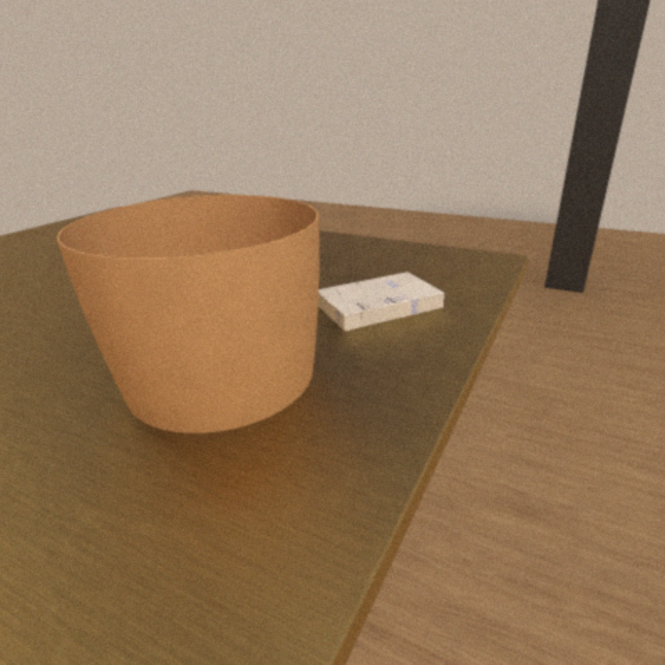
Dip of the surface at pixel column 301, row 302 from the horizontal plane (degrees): 86
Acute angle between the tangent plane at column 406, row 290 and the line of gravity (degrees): 90
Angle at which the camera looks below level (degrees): 27
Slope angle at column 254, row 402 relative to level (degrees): 82
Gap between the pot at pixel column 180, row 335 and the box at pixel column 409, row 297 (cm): 6.4
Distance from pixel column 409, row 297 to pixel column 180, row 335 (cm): 35.0
